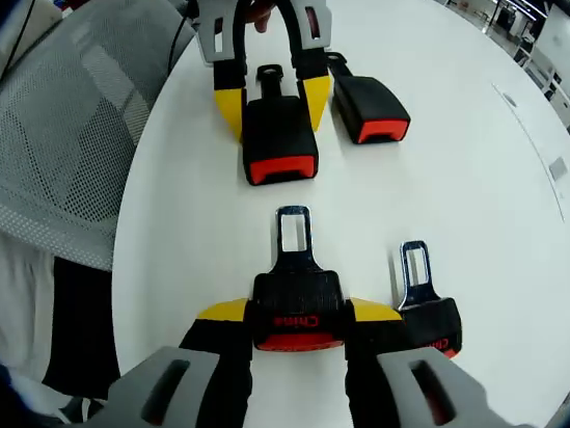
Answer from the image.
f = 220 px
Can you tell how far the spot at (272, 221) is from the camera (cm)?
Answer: 15.2cm
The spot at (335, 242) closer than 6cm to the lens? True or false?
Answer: False
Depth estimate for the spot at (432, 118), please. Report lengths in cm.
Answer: 19.4cm
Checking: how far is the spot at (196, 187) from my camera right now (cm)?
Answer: 16.5cm
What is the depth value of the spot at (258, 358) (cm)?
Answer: 11.7cm
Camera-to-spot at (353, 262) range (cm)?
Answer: 13.9cm
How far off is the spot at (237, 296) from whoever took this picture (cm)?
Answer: 13.3cm
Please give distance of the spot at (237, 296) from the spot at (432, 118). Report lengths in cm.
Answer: 26.4cm
